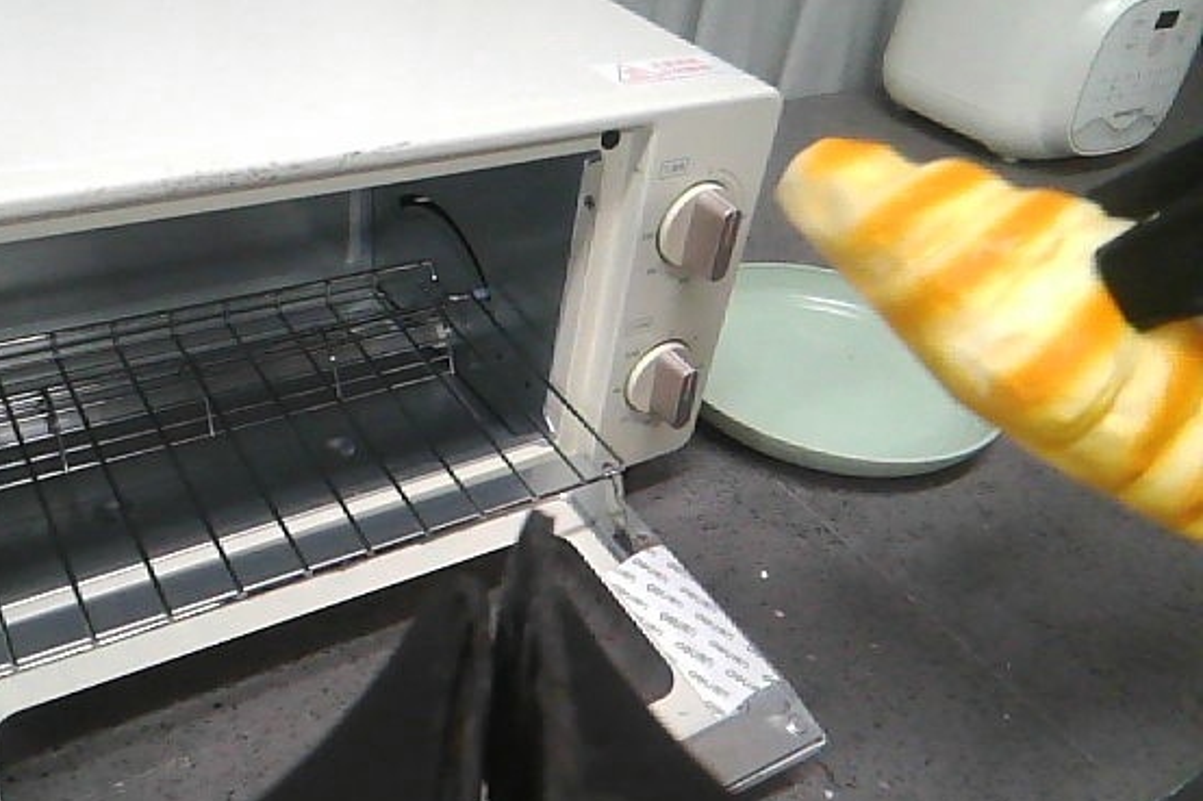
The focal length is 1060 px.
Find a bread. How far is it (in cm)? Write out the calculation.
Location: (978, 270)
Edges: (962, 399), (1097, 207)
Size in pixels = √((1097 − 962)² + (399 − 207)²) = 235 px
Physical size ≈ 6.6 cm
Depth = focal length × physical size ÷ size in pixels = 1060 × 6.6 ÷ 235 = 29.8 cm
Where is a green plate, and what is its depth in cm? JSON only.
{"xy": [815, 385], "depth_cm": 60.7}
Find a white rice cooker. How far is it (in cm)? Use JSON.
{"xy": [1052, 53], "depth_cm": 84.2}
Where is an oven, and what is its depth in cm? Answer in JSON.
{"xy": [244, 281], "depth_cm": 54.7}
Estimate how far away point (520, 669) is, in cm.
10.3
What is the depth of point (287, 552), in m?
0.415
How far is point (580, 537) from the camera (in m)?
0.440
